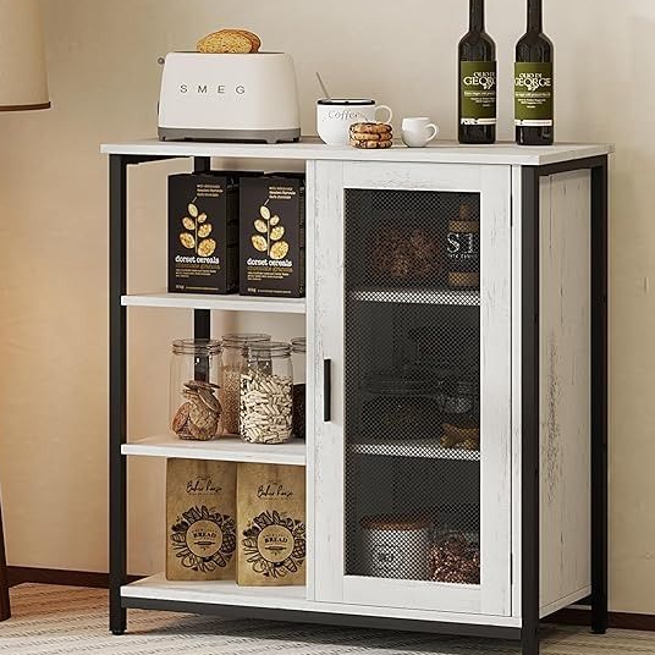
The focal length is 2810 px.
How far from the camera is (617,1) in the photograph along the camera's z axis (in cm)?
578

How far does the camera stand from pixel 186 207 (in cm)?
572

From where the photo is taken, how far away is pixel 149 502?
21.2 feet

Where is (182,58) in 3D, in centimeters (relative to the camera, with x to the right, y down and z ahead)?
(-30, -55, 573)

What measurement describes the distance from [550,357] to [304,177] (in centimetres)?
63

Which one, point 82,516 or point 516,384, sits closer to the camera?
point 516,384

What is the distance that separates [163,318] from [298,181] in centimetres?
90

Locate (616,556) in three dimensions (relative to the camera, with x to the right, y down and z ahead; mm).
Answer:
(609, 483, 5936)

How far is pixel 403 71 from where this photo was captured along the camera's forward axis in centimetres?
602

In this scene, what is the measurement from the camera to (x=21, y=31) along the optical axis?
5.84m

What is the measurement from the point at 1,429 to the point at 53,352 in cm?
25

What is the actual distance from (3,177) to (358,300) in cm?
138

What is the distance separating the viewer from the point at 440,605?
5441 mm

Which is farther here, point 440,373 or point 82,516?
point 82,516

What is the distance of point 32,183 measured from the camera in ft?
21.3

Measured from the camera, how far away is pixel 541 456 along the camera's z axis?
17.9 ft

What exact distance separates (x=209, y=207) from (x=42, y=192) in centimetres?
90

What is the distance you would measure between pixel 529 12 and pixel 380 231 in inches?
21.3

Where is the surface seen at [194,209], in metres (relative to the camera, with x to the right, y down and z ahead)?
(-0.27, -0.24, 5.70)

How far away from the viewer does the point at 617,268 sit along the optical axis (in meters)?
5.84
